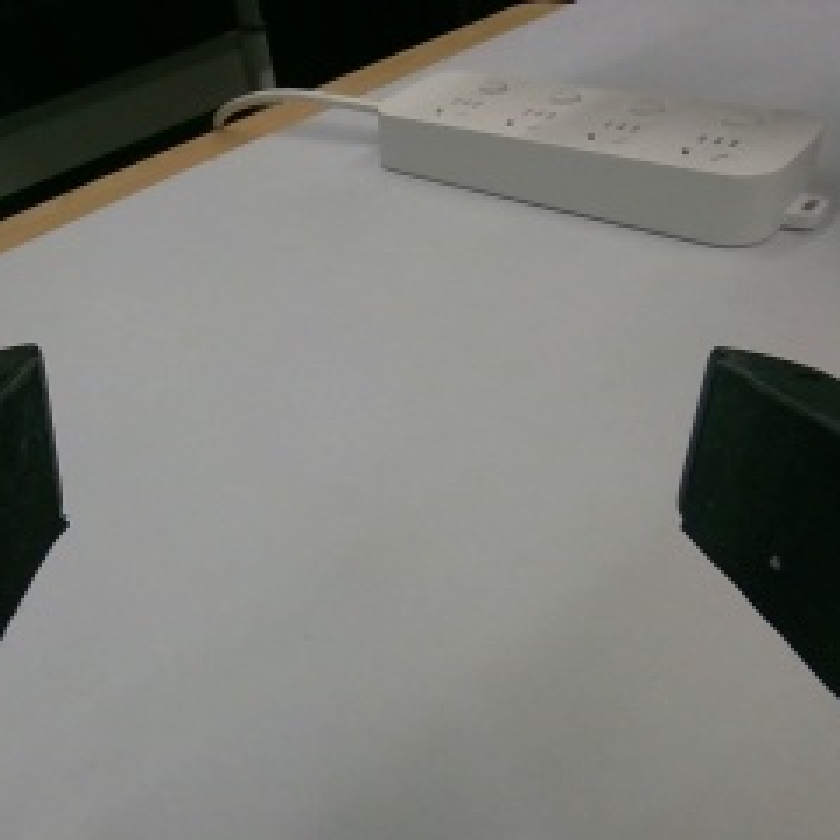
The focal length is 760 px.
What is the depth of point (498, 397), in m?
0.259
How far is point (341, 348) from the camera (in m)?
0.297
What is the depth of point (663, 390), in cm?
24.8
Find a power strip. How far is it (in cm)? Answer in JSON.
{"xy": [680, 166], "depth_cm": 29.9}
